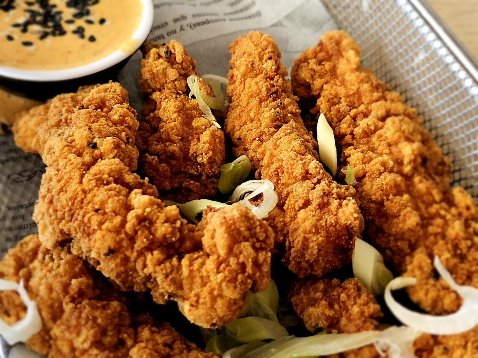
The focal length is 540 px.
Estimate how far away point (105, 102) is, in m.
0.23
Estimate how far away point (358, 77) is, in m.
0.25
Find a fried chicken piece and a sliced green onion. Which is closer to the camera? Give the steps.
Fried chicken piece: at (136, 212), depth ≈ 19.5 cm
Sliced green onion: at (326, 144), depth ≈ 24.2 cm
Comparison: 19.5 < 24.2
Answer: fried chicken piece
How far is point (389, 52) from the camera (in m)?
0.28
